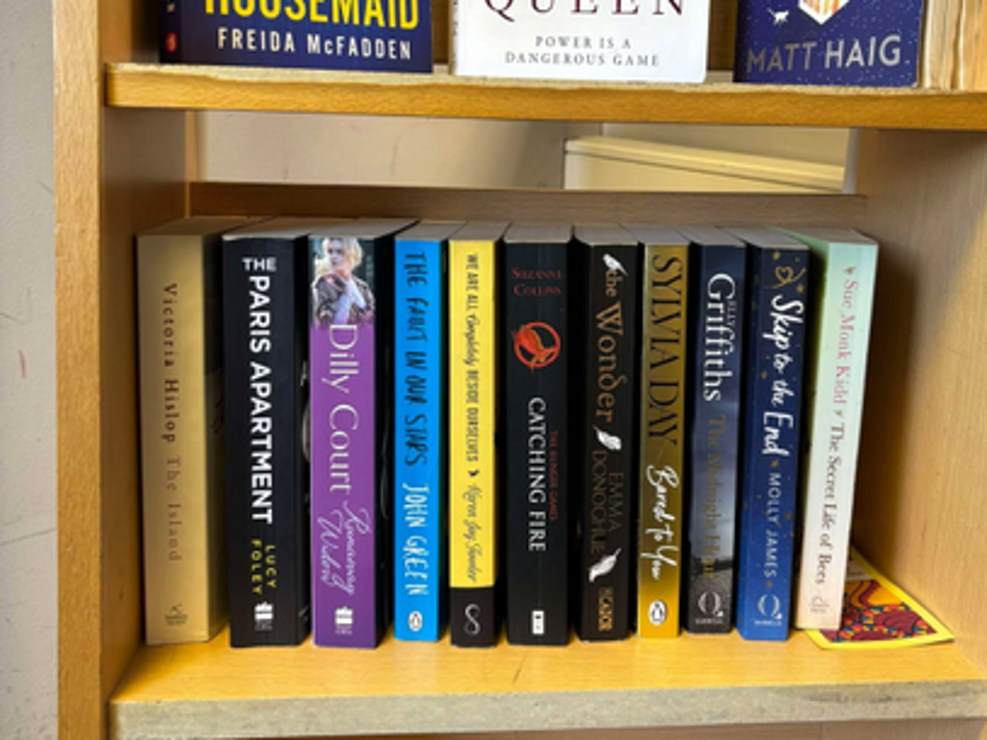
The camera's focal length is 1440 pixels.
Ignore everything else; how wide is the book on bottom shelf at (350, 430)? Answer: 3.7 cm.
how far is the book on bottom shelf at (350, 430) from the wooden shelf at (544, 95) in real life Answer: 18.9 cm.
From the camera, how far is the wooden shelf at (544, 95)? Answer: 63.8 cm.
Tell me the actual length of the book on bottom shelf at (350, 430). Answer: 20.1 cm.
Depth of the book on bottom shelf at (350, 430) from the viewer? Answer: 69.3 cm.
